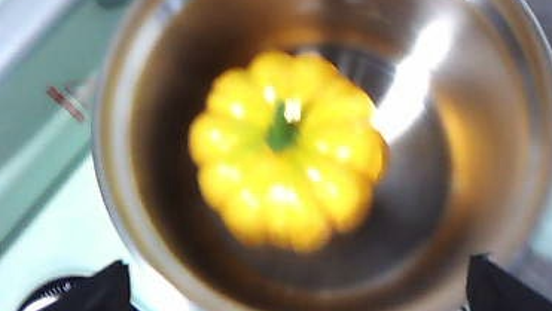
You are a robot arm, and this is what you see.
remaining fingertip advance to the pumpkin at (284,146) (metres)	0.127
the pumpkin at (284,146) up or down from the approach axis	down
